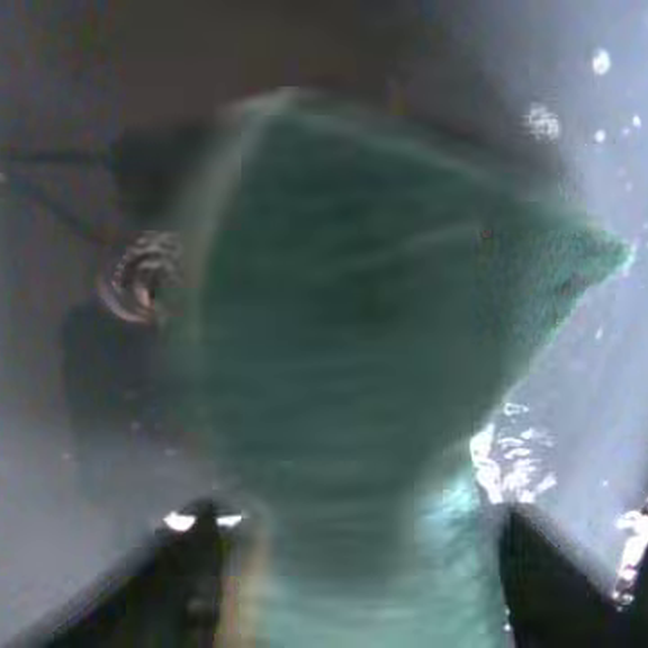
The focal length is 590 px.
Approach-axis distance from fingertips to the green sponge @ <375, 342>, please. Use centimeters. 2.9 centimeters
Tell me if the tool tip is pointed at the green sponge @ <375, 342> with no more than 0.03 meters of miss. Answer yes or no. yes
